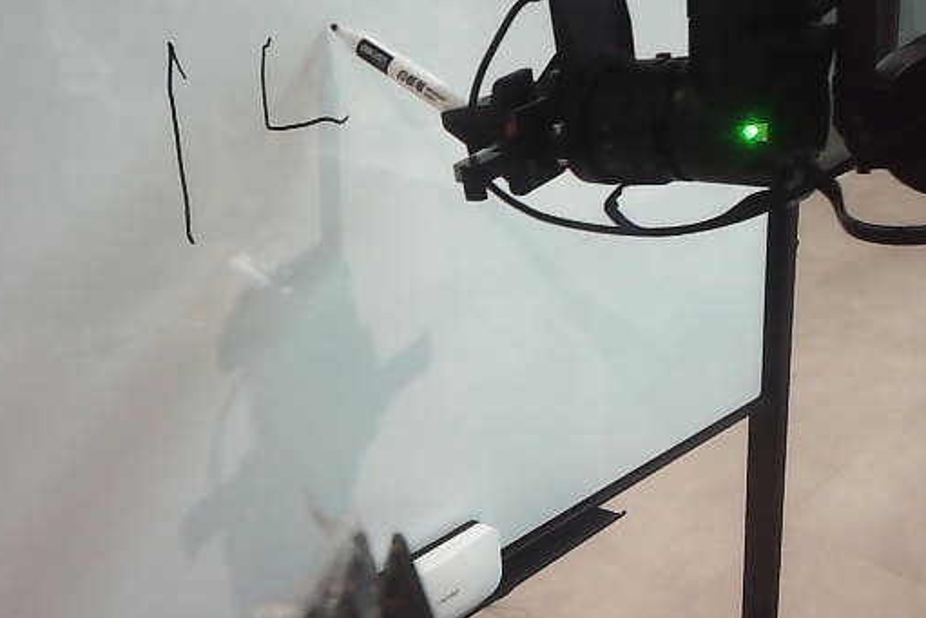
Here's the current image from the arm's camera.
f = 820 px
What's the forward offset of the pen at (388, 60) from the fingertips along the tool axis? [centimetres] 42.2 centimetres
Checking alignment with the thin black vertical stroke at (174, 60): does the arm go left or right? left
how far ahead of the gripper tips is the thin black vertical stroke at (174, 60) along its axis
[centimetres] 39.8 centimetres
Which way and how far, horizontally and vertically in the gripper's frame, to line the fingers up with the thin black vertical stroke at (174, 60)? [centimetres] left 15.6 centimetres, down 6.3 centimetres
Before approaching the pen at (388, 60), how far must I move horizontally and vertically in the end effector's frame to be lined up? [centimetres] left 3.5 centimetres, down 7.0 centimetres
